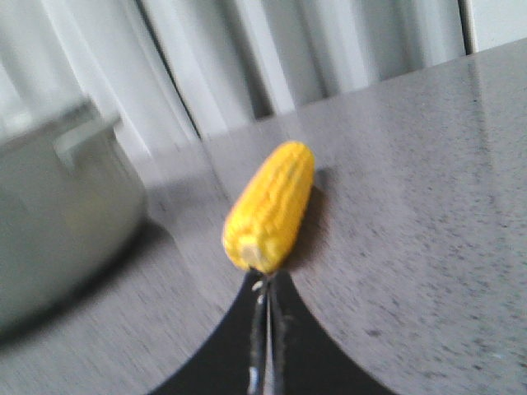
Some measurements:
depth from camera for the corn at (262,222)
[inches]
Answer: The range from the camera to the corn at (262,222) is 10.5 in.
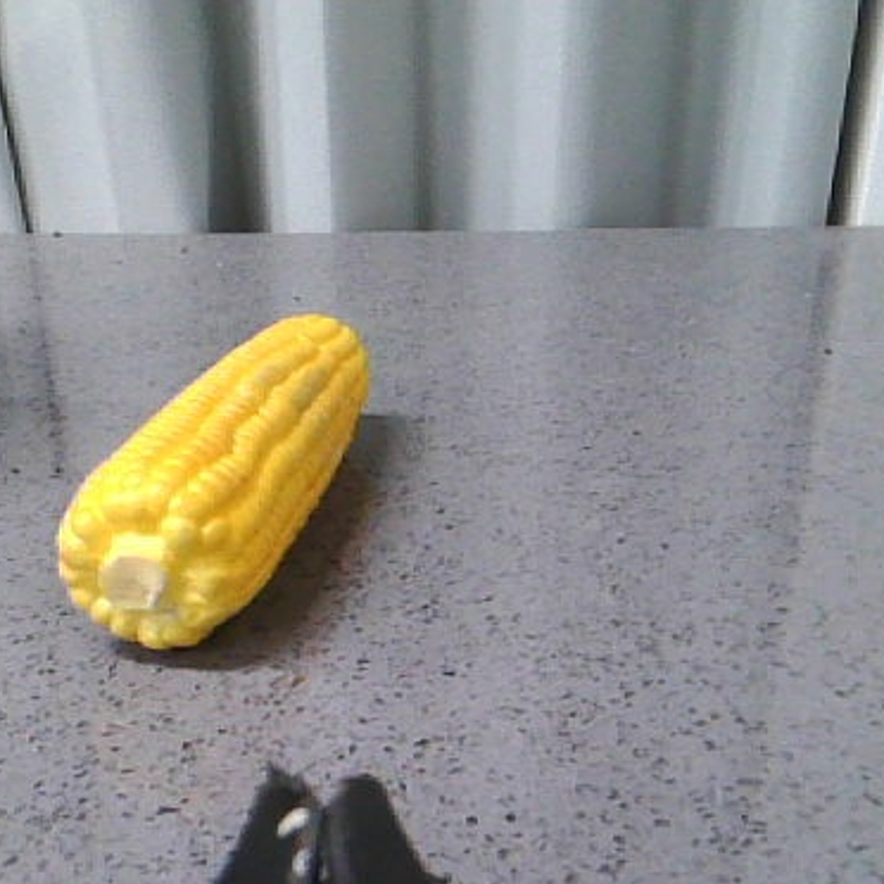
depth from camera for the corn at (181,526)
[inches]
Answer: The range from the camera to the corn at (181,526) is 10.0 in.
